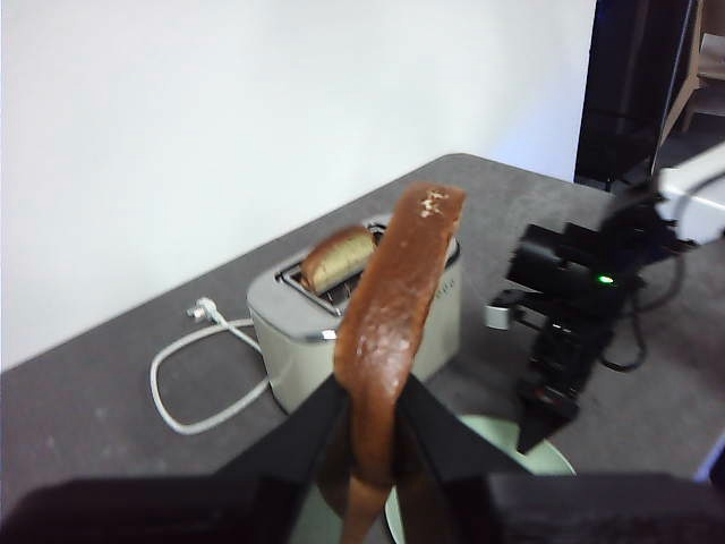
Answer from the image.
Using depth, how far is the surface at column 204, row 413 from the surface at column 162, row 127?
Answer: about 43.2 cm
Which is the closer of the two, the surface at column 399, row 465 or the surface at column 151, row 295?
Answer: the surface at column 399, row 465
In terms of distance to the camera, which is greater: the surface at column 204, row 413 or the surface at column 625, row 109?
Answer: the surface at column 625, row 109
At what distance from the camera does the surface at column 162, row 127 appear?
Answer: about 78.7 cm
Need the closer of the surface at column 608, row 253 and the surface at column 275, row 500 to the camera.
Answer: the surface at column 275, row 500
